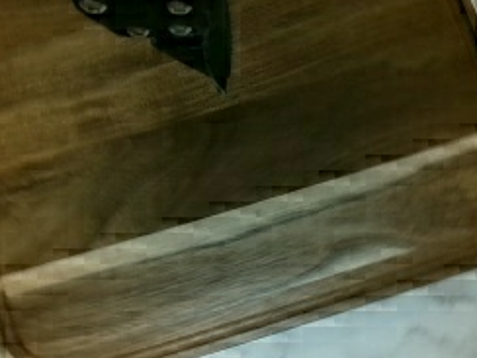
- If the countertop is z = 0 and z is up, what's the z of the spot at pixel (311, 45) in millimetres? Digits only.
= 15
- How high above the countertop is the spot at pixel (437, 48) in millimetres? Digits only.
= 15
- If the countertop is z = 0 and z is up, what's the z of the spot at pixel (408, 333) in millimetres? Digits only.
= 0
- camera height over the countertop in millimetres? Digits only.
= 430
